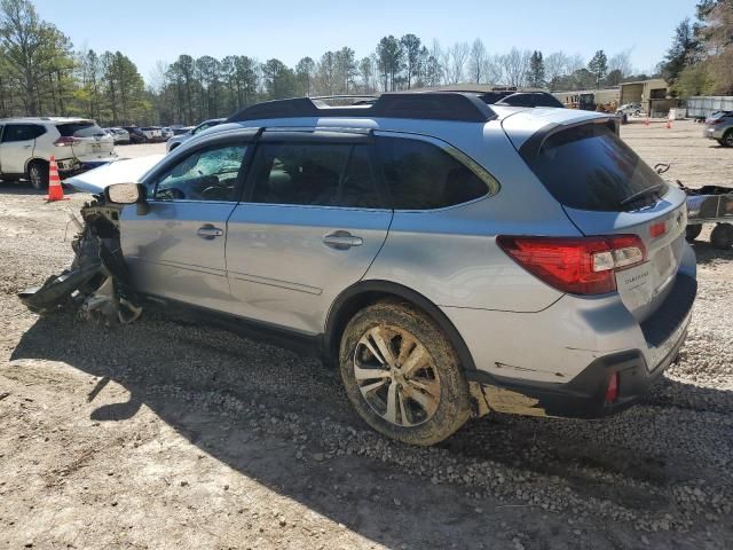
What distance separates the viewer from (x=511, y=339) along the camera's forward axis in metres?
2.60

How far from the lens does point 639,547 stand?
2.38 m

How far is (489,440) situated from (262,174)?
211 centimetres

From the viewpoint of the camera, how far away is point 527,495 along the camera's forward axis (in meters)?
2.73

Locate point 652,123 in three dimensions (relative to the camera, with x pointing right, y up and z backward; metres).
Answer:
(25.25, 13.41, -50.69)

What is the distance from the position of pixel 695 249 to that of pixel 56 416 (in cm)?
699

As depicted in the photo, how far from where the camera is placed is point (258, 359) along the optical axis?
169 inches

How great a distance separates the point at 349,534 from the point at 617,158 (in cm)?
231

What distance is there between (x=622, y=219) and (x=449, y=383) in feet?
3.67

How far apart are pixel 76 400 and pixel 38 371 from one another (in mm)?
664

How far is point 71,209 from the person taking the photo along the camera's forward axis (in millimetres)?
11102

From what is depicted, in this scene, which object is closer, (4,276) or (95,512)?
(95,512)

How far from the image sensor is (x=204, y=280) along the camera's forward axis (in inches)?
157

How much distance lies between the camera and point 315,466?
3020 millimetres

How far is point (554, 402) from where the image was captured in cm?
261

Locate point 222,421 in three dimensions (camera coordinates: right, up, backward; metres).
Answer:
(-0.87, -0.89, -3.49)

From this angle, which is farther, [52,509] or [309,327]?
[309,327]

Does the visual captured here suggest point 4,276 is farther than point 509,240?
Yes

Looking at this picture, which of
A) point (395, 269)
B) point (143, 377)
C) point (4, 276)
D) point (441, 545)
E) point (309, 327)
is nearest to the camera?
point (441, 545)

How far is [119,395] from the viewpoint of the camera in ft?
12.5

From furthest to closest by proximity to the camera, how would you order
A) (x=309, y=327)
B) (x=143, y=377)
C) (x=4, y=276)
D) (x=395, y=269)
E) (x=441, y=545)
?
(x=4, y=276)
(x=143, y=377)
(x=309, y=327)
(x=395, y=269)
(x=441, y=545)

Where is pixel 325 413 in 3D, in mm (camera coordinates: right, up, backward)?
(-250, -850, -3533)

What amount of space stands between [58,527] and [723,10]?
62.9 meters
